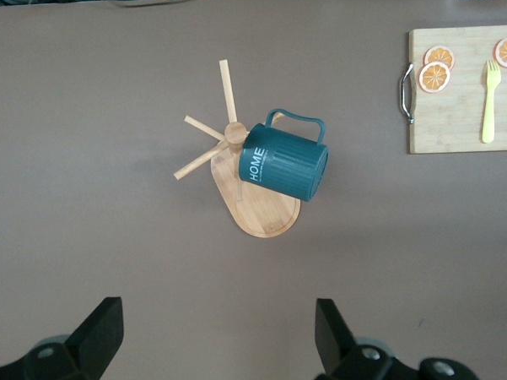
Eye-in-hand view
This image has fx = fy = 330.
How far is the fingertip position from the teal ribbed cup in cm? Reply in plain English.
The gap is 26.1 centimeters.
